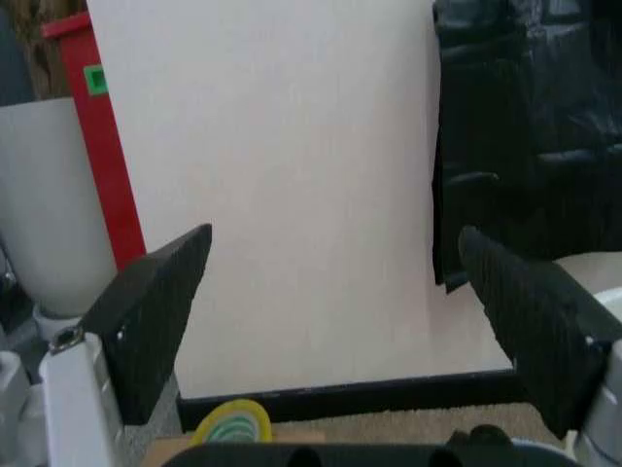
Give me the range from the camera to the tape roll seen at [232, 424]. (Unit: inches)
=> 18.7
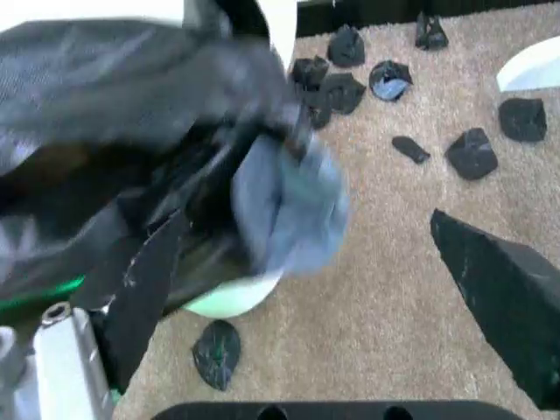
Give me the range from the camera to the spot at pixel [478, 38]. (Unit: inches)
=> 18.8
